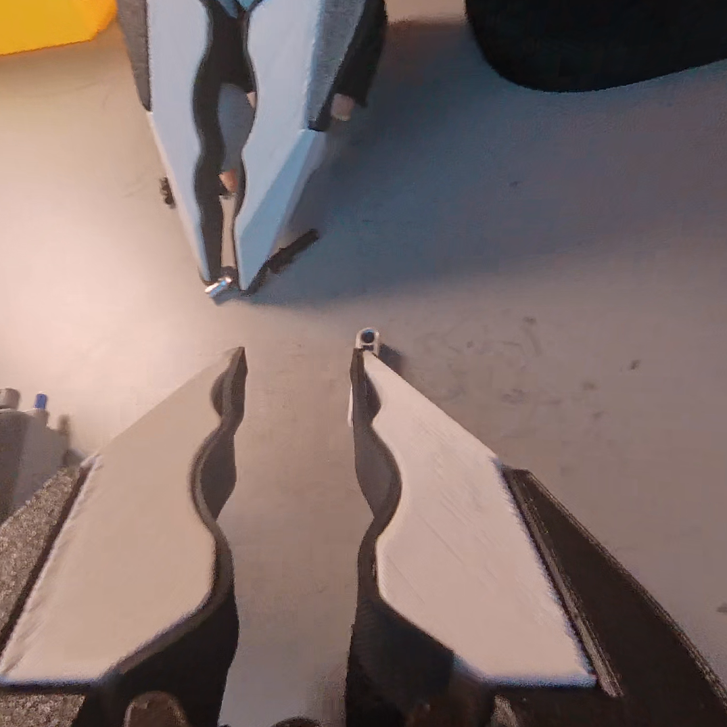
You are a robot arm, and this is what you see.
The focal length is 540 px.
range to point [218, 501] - 10.1 cm
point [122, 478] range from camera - 8.7 cm
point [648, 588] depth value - 14.7 cm
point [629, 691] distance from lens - 6.2 cm
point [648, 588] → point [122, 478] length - 13.6 cm
